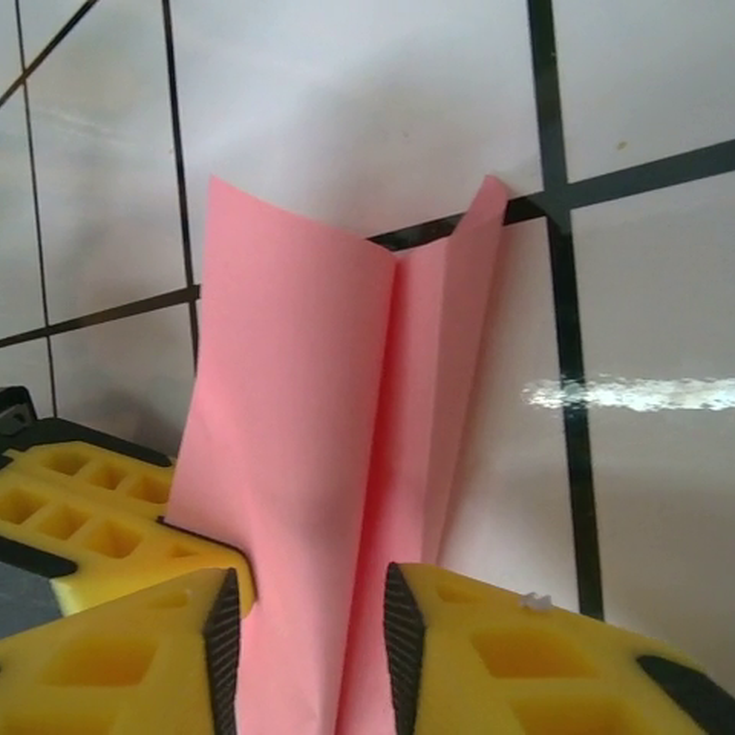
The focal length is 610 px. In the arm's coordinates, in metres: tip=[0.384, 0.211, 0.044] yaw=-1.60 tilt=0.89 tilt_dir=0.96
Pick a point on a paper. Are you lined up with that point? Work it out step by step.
Paper: pixel (302, 398)
Spot straight below the gripper: (418, 555)
Offset right in the image ≈ -0.013 m
Offset up in the image ≈ 0.030 m
Image right, in the arm's axes = (cos(yaw), sin(yaw)) = (cos(-1.60), sin(-1.60)) = (-0.029, -1.000)
Image up, in the arm's axes = (-sin(yaw), cos(yaw)) = (1.000, -0.029)
Move = offset right × image right + offset up × image up = -0.013 × (-0.029, -1.000) + 0.030 × (1.000, -0.029) = (0.030, 0.012) m
New position = tip + move = (0.384, 0.211) + (0.030, 0.012) = (0.414, 0.223) m
Distance to move = √(0.030² + 0.012²) = 0.032 m
Lined up (within 0.02 m)? 0.032 ≥ 0.02, so no
